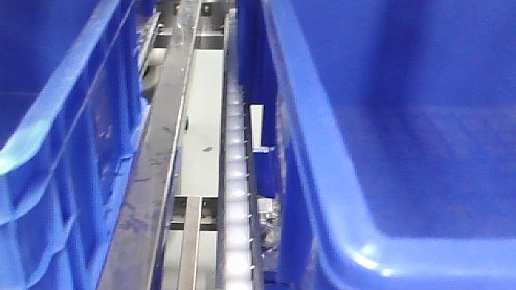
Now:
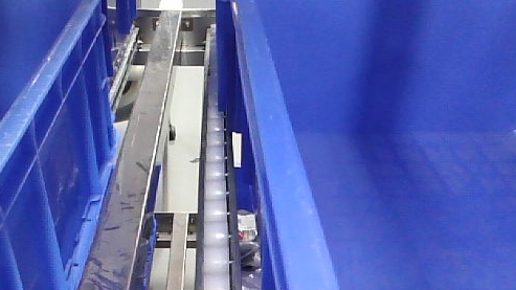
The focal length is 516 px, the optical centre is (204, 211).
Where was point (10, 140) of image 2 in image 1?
[71, 75]
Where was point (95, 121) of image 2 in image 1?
[128, 84]
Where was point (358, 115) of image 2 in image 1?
[371, 88]
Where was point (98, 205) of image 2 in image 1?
[129, 162]
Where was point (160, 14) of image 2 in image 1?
out of view
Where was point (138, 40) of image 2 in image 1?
[159, 23]
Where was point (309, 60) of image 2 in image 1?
[326, 34]
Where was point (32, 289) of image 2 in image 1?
[81, 216]
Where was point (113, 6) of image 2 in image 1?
out of view
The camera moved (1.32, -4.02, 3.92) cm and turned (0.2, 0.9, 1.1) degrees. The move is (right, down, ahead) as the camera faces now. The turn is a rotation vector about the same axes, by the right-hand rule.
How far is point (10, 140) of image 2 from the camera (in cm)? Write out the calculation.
In image 1: (71, 75)
Lens distortion: small
Corrected for the turn = (71, 75) rotated by (-0.2, -0.9, -1.1) degrees = (60, 79)
Parallax in y = 79 - 140 = -61 px
Pixels from centre = 79 - 211 = -132 px
Depth = (focal length * move down - pixels from centre * move ahead) / parallax = (516 * (-4.02) - (-132) * 3.92) / (-61) = (-2074.32 - (-517.44)) / (-61) = -1556.88 / (-61) = 25.5 cm
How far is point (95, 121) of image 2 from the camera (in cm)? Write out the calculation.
In image 1: (128, 84)
Lens distortion: small
Corrected for the turn = (128, 84) rotated by (-0.2, -0.9, -1.1) degrees = (117, 87)
Parallax in y = 87 - 121 = -34 px
Pixels from centre = 87 - 211 = -124 px
Depth = (focal length * move down - pixels from centre * move ahead) / parallax = (516 * (-4.02) - (-124) * 3.92) / (-34) = (-2074.32 - (-486.08)) / (-34) = -1588.24 / (-34) = 46.7 cm
